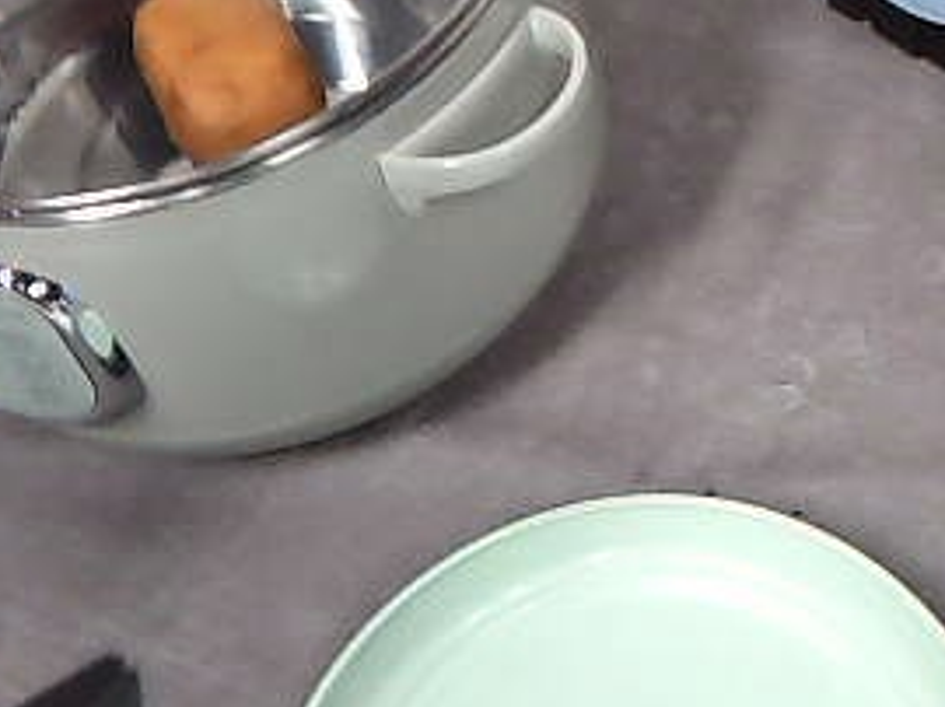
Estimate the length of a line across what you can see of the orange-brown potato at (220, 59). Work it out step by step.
Physical span ≈ 5.1 cm
Opposite edges: (151, 94), (288, 25)
Apparent span = √((288 − 151)² + (94 − 25)²) = 153 px
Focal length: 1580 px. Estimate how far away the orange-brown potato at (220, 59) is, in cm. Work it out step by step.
Distance from the camera = focal length × physical span ÷ apparent span = 1580 × 5.1 ÷ 153 = 52.7 cm
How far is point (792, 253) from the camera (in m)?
0.56
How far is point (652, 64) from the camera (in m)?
0.63
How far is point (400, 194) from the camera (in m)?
0.45
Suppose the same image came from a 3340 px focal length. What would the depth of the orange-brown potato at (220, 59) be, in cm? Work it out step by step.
Distance from the camera = focal length × physical span ÷ apparent span = 3340 × 5.1 ÷ 153 = 111.3 cm
